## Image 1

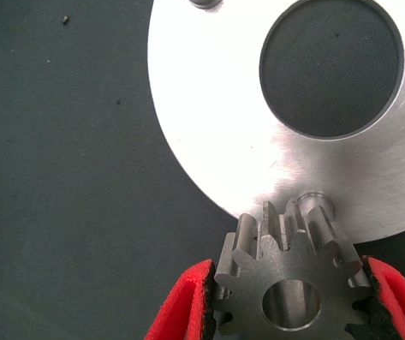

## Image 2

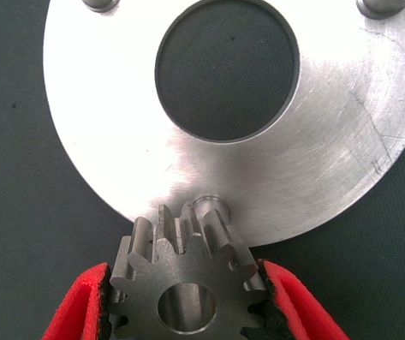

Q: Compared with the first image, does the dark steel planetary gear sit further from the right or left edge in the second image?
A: Right
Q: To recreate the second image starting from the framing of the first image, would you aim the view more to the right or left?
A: Right
